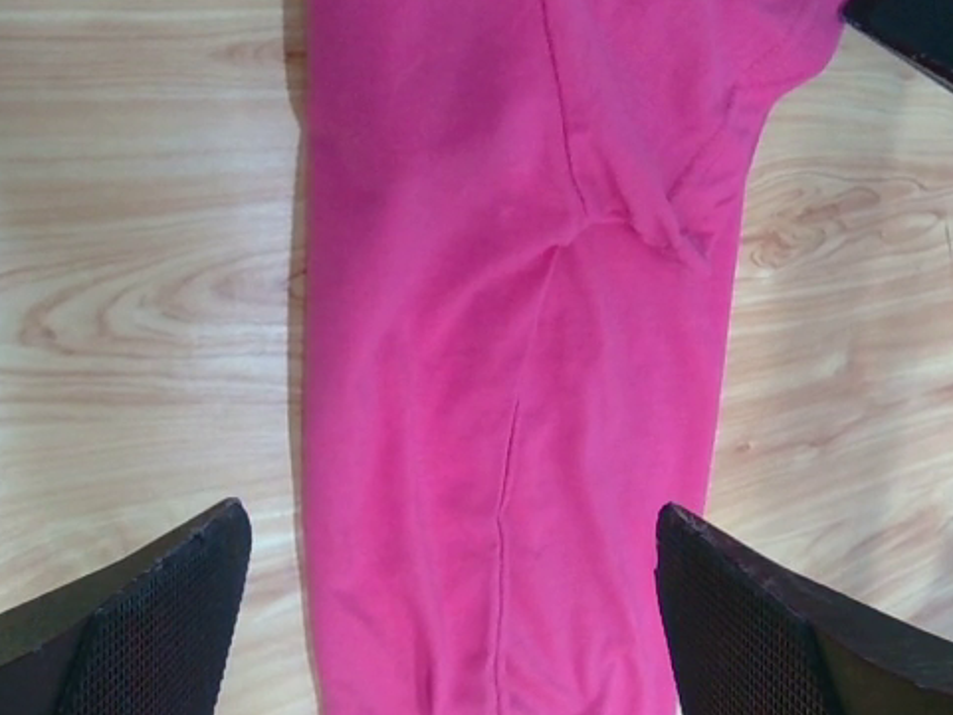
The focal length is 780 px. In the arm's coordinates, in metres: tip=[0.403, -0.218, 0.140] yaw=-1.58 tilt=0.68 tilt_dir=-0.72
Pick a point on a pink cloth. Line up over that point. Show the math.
Pink cloth: pixel (541, 107)
Spot straight below the gripper: (273, 354)
Offset right in the picture ≈ 0.095 m
Offset up in the picture ≈ 0.077 m
Picture right, in the arm's axes = (cos(yaw), sin(yaw)) = (cos(-1.58), sin(-1.58)) = (-0.009, -1.000)
Picture up, in the arm's axes = (-sin(yaw), cos(yaw)) = (1.000, -0.009)
Move = offset right · picture right + offset up · picture up = 0.095 · (-0.009, -1.000) + 0.077 · (1.000, -0.009) = (0.076, -0.096) m
Goal = tip + move = (0.403, -0.218) + (0.076, -0.096) = (0.479, -0.314) m
Distance to move = √(0.076² + (-0.096)²) = 0.122 m
Lined up before the move (within 0.02 m)? 0.122 ≥ 0.02, so no
